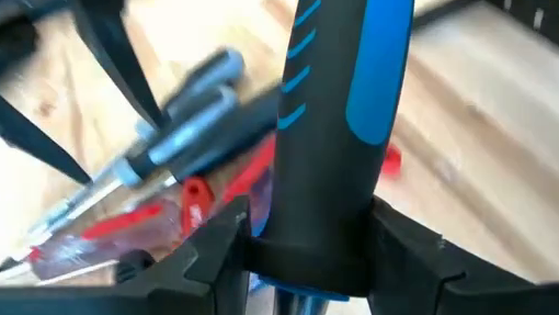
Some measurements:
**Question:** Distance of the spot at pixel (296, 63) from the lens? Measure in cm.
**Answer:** roughly 9.3 centimetres

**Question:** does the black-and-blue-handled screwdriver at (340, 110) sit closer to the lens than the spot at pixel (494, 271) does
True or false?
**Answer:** false

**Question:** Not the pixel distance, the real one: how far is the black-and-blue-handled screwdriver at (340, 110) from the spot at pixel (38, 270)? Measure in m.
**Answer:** roughly 0.227 metres

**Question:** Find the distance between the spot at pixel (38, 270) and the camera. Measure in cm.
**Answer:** roughly 21.7 centimetres

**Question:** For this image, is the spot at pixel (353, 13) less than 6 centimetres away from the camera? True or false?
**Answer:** false

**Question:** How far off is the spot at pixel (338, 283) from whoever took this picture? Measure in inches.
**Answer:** roughly 3.3 inches

